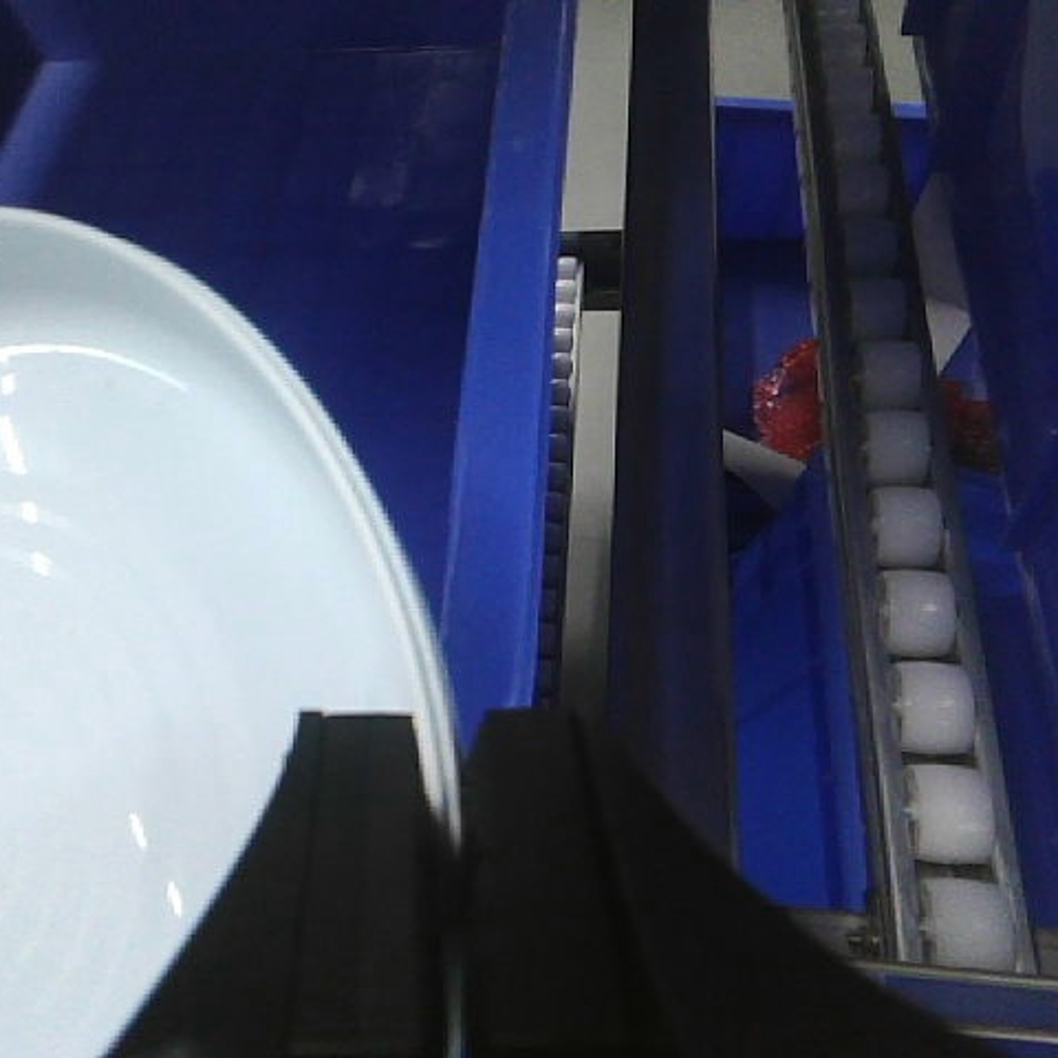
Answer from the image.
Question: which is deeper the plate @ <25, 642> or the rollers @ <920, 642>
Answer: The rollers is more distant.

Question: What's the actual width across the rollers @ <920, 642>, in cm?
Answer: Just about 2.5 centimetres.

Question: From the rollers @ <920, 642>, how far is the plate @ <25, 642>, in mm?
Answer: I'd say 322 millimetres.

